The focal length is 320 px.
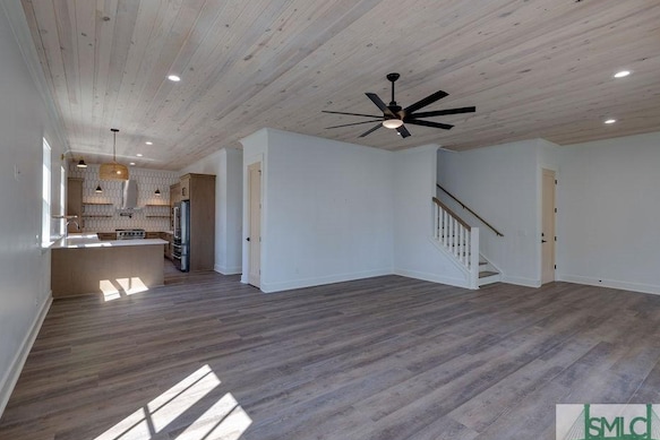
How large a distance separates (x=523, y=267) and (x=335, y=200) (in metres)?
4.05

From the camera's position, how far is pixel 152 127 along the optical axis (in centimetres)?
553

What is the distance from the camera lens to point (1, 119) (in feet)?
7.04

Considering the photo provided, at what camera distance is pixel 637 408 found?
2.49 meters

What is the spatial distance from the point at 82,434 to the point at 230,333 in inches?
72.7

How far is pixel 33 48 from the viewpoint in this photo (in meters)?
2.85

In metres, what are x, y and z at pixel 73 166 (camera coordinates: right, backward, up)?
(-7.92, -9.61, 1.64)

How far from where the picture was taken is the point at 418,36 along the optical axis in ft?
9.15

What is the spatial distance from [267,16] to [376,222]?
552 centimetres

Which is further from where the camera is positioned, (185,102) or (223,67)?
(185,102)

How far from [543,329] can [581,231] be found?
13.1 ft

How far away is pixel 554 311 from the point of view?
4947mm

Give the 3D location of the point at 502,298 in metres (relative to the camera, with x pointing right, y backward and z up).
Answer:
(2.92, -5.69, -1.33)

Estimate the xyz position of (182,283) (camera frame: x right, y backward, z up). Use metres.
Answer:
(-2.99, -6.45, -1.28)

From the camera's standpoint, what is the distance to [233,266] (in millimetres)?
7602

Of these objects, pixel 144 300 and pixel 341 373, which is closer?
pixel 341 373

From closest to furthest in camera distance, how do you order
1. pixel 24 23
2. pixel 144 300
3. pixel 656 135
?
1. pixel 24 23
2. pixel 144 300
3. pixel 656 135

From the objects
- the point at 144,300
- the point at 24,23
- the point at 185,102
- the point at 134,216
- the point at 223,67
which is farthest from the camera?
the point at 134,216

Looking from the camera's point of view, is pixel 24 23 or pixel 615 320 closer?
pixel 24 23

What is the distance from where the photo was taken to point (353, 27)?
2.65 m

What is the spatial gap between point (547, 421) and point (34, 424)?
343 centimetres

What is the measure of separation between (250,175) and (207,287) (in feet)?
7.62

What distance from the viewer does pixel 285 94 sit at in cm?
406
